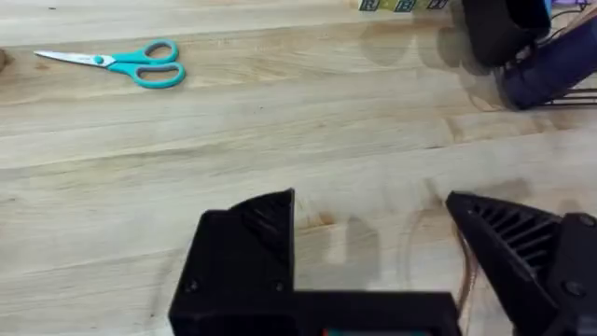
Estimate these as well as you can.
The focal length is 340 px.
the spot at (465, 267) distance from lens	479 millimeters.
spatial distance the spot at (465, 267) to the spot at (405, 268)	88 millimeters.
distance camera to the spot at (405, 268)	469 millimeters.
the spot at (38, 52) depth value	486 millimeters.
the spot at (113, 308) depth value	419 millimeters.
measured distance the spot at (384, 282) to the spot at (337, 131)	224 millimeters.
